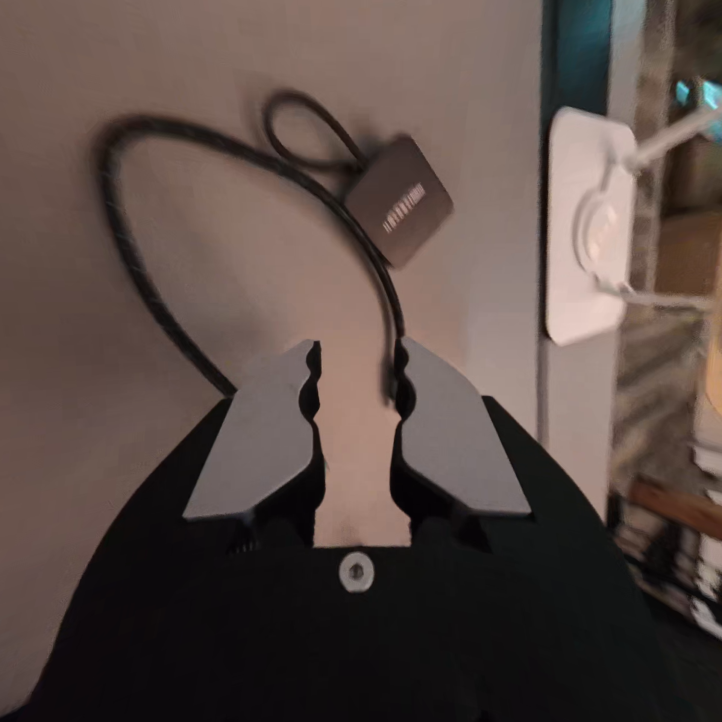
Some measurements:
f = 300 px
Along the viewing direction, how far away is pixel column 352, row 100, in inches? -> About 7.5 inches from the camera.
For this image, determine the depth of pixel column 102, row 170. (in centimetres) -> 13.4 centimetres from the camera.
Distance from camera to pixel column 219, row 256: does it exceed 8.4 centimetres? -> Yep
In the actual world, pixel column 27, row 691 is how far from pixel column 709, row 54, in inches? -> Straight line: 152.6 inches.
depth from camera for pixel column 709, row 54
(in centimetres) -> Estimated at 205.3 centimetres.
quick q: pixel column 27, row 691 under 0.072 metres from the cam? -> Nope
